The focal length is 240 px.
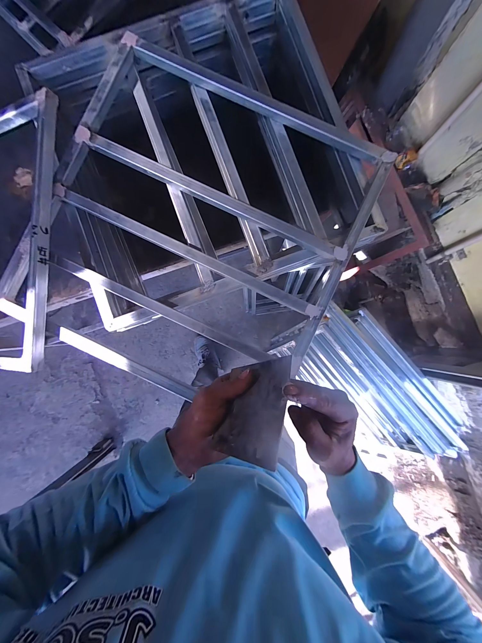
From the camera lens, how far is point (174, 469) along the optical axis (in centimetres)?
27.7

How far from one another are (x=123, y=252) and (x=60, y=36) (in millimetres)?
538

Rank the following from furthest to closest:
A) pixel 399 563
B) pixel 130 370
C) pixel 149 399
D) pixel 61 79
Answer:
pixel 149 399 > pixel 61 79 > pixel 130 370 > pixel 399 563

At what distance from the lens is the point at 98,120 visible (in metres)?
0.430

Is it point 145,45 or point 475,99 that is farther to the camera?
point 475,99

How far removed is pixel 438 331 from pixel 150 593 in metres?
1.268

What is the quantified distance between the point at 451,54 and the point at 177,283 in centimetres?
123.1

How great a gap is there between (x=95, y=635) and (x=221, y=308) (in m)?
1.244

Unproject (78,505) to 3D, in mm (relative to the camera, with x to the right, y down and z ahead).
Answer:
(-182, 206, 263)

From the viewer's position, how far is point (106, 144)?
42.5cm

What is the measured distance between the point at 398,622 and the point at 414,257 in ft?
3.602

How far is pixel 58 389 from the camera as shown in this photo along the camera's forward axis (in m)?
1.316

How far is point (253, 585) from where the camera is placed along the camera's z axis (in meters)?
0.204

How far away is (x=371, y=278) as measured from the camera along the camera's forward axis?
1174 mm

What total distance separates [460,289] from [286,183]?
81.7 centimetres

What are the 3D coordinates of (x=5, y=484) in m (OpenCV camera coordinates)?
(-1.317, 0.910, 1.315)

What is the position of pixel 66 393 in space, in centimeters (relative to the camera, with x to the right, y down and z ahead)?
(-97.7, 40.5, 131.6)

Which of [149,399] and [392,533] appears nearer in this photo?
[392,533]

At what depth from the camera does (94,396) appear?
1.316 m

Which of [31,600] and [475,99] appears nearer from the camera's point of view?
[31,600]

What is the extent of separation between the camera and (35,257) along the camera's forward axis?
1.291 ft

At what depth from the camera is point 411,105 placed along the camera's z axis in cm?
74.5

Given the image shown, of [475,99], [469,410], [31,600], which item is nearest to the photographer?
[31,600]
